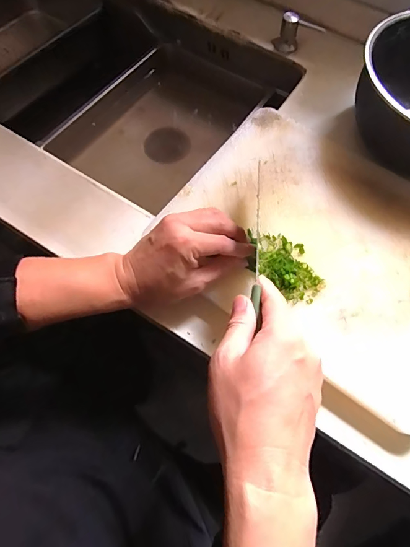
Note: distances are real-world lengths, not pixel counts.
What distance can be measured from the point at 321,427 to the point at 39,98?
742 mm

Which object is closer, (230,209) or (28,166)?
(230,209)

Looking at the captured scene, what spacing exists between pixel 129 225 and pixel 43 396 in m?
0.228

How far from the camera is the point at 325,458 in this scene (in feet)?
3.646

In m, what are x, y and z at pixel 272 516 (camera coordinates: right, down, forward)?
(0.039, 0.129, 0.216)

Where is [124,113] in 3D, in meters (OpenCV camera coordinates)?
(-0.152, -0.312, 0.674)

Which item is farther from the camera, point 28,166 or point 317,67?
point 317,67

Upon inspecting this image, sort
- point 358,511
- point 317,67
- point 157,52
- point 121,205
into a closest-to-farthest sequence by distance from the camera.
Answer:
point 121,205, point 317,67, point 157,52, point 358,511

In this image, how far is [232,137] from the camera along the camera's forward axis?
1.536 ft

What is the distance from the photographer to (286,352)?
0.244 metres

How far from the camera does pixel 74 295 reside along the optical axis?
354 mm

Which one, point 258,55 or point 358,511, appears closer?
point 258,55

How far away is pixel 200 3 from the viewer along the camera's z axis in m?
0.617

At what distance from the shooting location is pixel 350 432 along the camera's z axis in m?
0.370

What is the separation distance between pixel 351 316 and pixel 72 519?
30.8cm

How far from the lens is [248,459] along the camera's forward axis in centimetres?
22.6

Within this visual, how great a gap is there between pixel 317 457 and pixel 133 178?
0.966 m

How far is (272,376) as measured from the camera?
0.783 ft

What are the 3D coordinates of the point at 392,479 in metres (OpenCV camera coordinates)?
(0.180, 0.191, 0.356)

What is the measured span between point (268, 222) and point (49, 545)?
0.335 metres

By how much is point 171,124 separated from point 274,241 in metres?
0.378

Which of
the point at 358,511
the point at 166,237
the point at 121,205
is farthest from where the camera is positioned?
the point at 358,511

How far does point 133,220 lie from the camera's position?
45.5 centimetres
